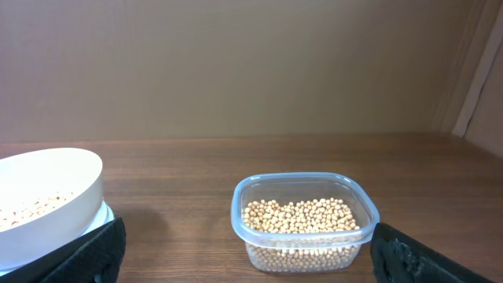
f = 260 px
gap fingertips the white bowl at (42, 172) (centimetres): 38
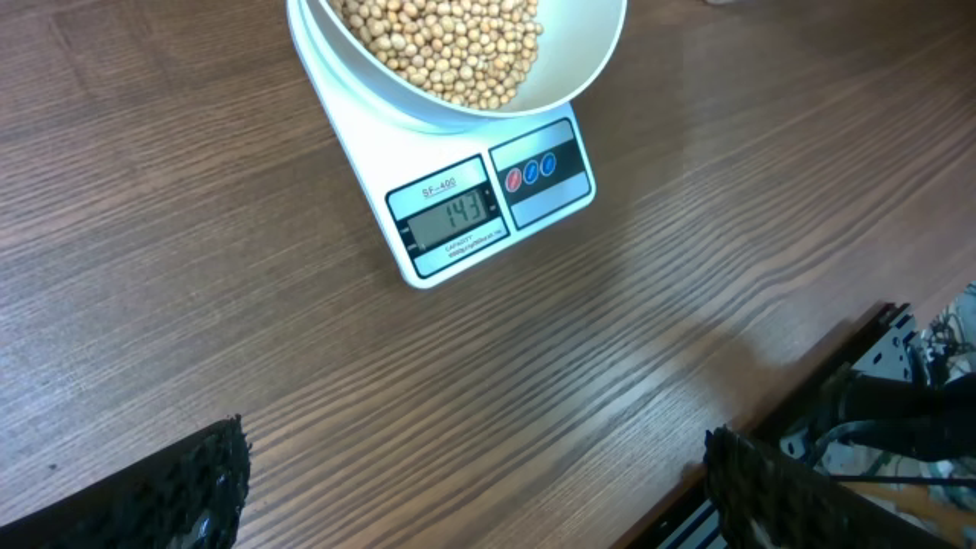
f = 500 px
gap fingertips the scale at (468, 185) (centimetres): 22
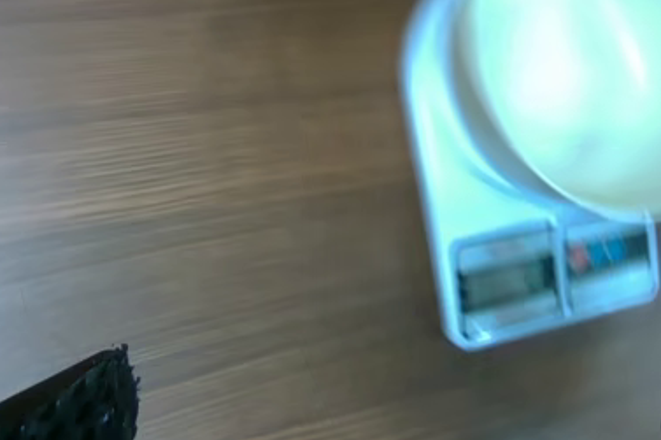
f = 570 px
gap fingertips the scale at (542, 267) (centimetres): 25
